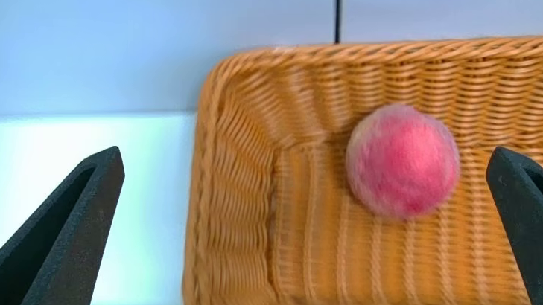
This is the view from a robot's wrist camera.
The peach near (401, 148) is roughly 70 mm across.
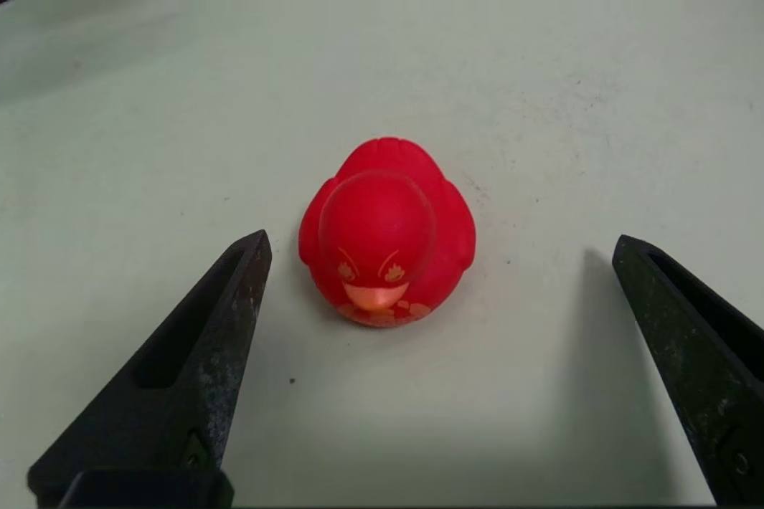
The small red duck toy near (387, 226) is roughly 45 mm across.
